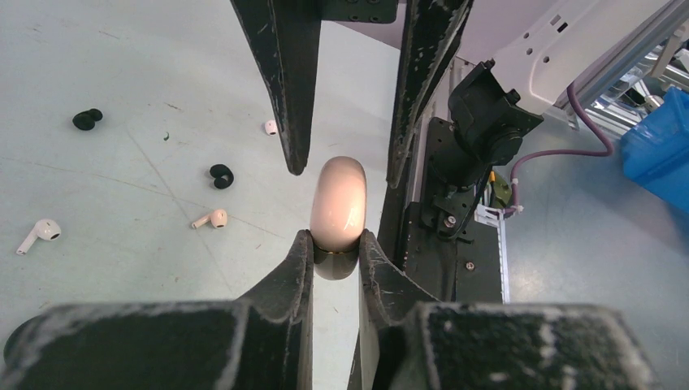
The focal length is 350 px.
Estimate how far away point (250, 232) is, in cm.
34.2
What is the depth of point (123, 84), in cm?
39.5
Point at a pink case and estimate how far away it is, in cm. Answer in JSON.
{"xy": [339, 195], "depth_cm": 13.8}
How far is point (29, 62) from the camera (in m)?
0.37
